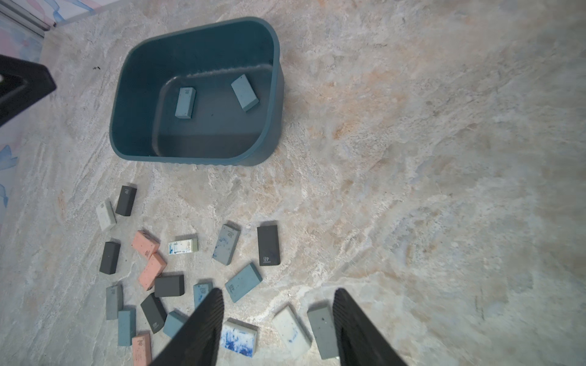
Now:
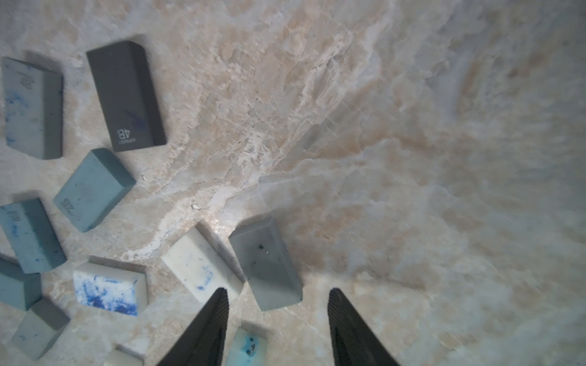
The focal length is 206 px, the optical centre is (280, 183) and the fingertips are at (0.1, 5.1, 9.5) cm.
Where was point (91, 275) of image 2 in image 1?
[232, 328]
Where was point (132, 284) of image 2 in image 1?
[253, 335]
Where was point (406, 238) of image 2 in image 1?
[395, 323]
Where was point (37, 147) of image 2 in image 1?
[225, 260]
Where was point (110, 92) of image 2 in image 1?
[263, 242]
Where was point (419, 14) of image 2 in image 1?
[383, 226]
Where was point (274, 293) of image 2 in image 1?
[329, 348]
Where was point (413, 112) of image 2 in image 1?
[387, 262]
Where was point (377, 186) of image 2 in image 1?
[377, 293]
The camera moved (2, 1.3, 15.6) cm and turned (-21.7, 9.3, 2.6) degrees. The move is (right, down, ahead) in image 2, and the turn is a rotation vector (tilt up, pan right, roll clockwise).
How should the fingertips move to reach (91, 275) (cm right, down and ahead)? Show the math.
Match in image 1: (232, 328)
Lens distortion: small
With the camera's turn undone = (232, 328) rotated by (21.7, -9.3, -2.6) degrees = (210, 238)
Parallax in x = 210 − 91 = 119 px
Pixels from centre = 210 − 280 = -70 px
Depth = (focal length × move right − pixels from centre × move ahead) / parallax = (206 × 2 − (-70) × 15.6) / 119 = (412 − (-1092)) / 119 = 1504 / 119 = 12.6 cm
Right of the camera ≈ -11.5 cm
Down from the camera ≈ 5.3 cm
From the fingertips = (right, down, depth) − fingertips = (-11.5, 5.3, 12.6) − (0.1, 5.1, 9.5) = (-11.6, 0.2, 3.1) cm
Would closing now pinch that exact spot? no
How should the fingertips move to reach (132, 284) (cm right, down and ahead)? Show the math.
Match in image 1: (253, 335)
Lens distortion: small
With the camera's turn undone = (253, 335) rotated by (21.7, -9.3, -2.6) degrees = (230, 241)
Parallax in x = 230 − 132 = 98 px
Pixels from centre = 230 − 280 = -50 px
Depth = (focal length × move right − pixels from centre × move ahead) / parallax = (206 × 2 − (-50) × 15.6) / 98 = (412 − (-780)) / 98 = 1192 / 98 = 12.2 cm
Right of the camera ≈ -8.7 cm
Down from the camera ≈ 5.6 cm
From the fingertips = (right, down, depth) − fingertips = (-8.7, 5.6, 12.2) − (0.1, 5.1, 9.5) = (-8.8, 0.5, 2.7) cm
Would closing now pinch that exact spot? no
